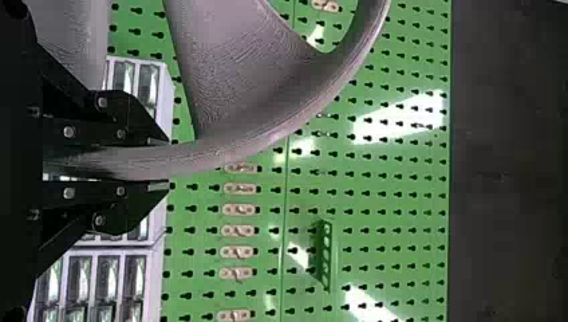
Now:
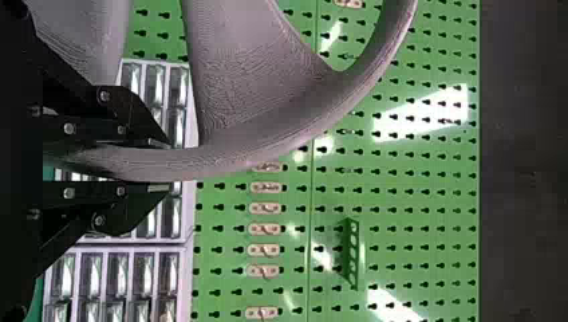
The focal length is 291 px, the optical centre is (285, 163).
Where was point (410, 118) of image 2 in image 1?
[384, 122]
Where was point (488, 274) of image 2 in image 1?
[456, 274]
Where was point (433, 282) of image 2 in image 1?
[404, 282]
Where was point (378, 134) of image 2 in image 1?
[353, 137]
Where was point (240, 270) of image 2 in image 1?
[212, 272]
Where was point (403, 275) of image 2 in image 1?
[376, 276]
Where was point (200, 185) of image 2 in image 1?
[172, 186]
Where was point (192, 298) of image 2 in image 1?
[161, 302]
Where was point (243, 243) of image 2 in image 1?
[215, 245]
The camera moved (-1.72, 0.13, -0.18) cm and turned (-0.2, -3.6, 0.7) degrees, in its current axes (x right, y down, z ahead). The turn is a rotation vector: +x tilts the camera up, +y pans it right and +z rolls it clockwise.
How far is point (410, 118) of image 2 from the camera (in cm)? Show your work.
Match in image 1: (384, 122)
Lens distortion: small
Corrected for the turn = (384, 122) rotated by (0.2, 3.6, -0.7) degrees = (404, 119)
Disparity in x = 404 - 410 = -6 px, too small to triangulate
Estimated depth ≈ 78.7 cm
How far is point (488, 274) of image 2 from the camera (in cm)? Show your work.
Match in image 1: (456, 274)
Lens distortion: small
Corrected for the turn = (456, 274) rotated by (0.2, 3.6, -0.7) degrees = (483, 275)
Disparity in x = 483 - 488 = -5 px, too small to triangulate
Estimated depth ≈ 87.6 cm
